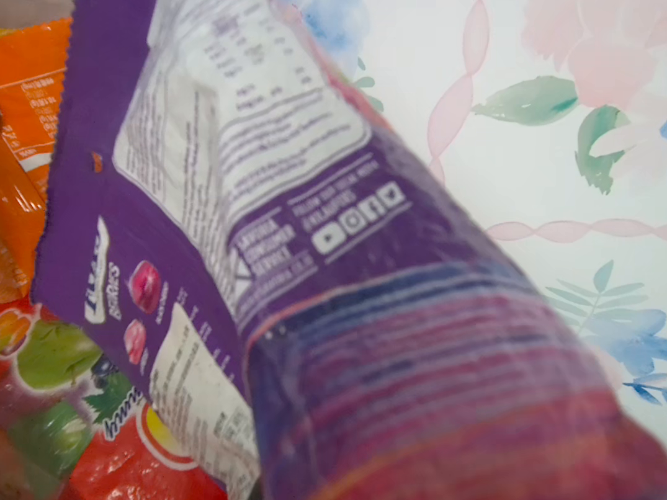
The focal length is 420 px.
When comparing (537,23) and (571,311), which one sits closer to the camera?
(537,23)

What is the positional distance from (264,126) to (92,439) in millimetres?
138

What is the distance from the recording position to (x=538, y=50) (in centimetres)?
38.8

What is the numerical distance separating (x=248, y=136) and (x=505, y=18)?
38.4 cm

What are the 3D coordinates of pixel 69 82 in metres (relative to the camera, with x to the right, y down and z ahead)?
(-0.076, -0.045, 0.117)

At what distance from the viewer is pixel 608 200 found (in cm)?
44.3

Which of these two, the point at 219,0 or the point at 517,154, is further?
the point at 517,154

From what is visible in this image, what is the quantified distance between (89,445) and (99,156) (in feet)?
0.336

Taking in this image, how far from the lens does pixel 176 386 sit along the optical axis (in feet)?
0.408

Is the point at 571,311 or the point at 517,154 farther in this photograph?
the point at 571,311

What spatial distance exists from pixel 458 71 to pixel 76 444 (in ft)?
1.392

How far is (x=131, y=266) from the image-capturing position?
126 millimetres

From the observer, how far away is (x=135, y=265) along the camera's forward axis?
125 mm

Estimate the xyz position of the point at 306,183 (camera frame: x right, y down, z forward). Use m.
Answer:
(-0.005, -0.012, 0.079)

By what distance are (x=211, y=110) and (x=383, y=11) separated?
1.290ft

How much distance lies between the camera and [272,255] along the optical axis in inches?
3.00

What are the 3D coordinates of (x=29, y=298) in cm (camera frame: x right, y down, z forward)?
(-13.2, 2.0, 17.3)

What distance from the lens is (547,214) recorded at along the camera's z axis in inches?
19.00

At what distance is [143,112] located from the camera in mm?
105

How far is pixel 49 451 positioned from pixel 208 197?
13.0 centimetres

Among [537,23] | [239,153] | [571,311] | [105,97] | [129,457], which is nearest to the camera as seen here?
[239,153]

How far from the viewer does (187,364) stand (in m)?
0.119

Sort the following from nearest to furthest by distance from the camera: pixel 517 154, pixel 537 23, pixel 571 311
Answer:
pixel 537 23, pixel 517 154, pixel 571 311
